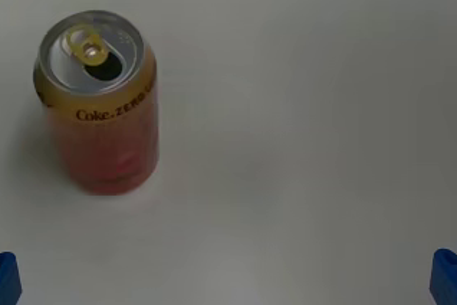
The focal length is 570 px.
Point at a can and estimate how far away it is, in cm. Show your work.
Location: (97, 104)
Edges: (48, 122), (157, 83)
Apparent size = √((157 − 48)² + (122 − 83)²) = 116 px
Real size ≈ 6.2 cm
Distance = focal length × real size / apparent size = 570 × 6.2 / 116 = 30.5 cm
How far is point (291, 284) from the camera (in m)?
0.370
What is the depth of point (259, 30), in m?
0.474
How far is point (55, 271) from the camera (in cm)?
36.0
